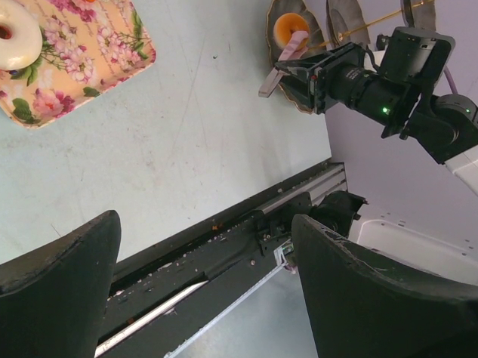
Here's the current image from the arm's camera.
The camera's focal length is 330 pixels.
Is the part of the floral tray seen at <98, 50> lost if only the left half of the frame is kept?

No.

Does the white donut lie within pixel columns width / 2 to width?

No.

